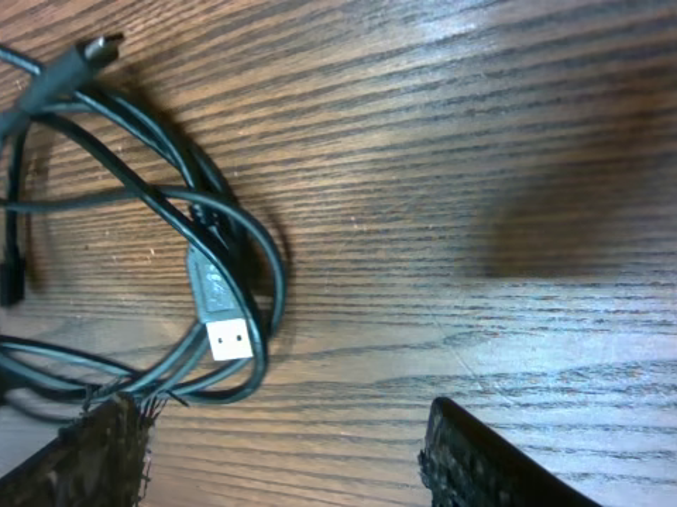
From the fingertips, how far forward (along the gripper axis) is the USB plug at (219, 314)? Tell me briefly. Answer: About 51 mm, forward only.
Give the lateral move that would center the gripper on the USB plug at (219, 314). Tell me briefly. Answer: Just about 23 mm to the left.
